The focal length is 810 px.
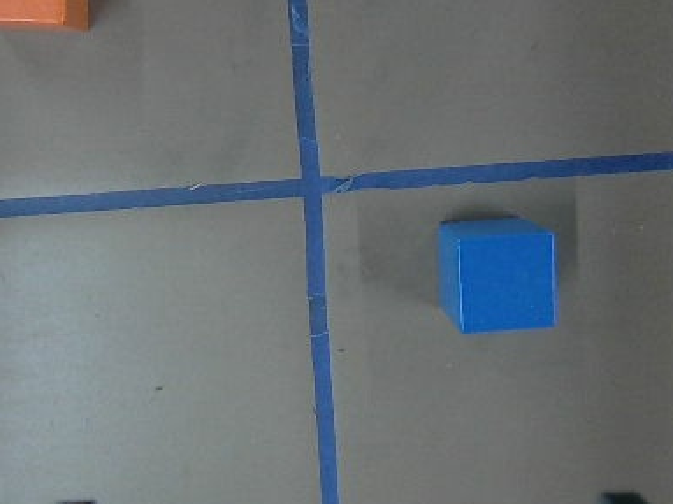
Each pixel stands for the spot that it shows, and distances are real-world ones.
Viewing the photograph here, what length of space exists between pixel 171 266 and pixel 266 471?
5.22 inches

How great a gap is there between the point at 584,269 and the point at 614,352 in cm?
5.2

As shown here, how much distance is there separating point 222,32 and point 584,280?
0.24 metres

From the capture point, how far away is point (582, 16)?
0.44 meters

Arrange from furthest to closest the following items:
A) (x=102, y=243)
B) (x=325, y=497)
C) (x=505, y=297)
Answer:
1. (x=325, y=497)
2. (x=102, y=243)
3. (x=505, y=297)

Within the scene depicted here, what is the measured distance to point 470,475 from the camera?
484mm

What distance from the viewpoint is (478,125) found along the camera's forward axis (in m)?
0.45

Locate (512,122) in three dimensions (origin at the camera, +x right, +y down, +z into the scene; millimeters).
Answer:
(96, -71, 447)

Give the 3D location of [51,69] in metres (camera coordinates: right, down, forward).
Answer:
(-0.153, -0.098, 0.425)

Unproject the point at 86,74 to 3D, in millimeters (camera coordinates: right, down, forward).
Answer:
(-134, -96, 427)

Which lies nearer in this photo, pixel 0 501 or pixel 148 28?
pixel 148 28

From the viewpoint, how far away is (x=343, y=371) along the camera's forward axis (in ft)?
1.53

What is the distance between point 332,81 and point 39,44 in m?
0.16

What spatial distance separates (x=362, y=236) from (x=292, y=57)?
4.15 inches

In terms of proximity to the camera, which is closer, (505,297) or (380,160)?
(505,297)

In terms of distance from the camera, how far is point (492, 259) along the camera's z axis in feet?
1.34

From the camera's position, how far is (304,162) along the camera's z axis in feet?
1.46

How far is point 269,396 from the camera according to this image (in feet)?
1.53

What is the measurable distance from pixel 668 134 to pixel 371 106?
164 millimetres

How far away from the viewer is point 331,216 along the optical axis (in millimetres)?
450

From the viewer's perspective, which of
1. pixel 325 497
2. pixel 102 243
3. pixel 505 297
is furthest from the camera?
pixel 325 497

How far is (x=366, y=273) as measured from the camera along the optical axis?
457mm

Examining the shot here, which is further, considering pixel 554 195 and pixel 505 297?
pixel 554 195
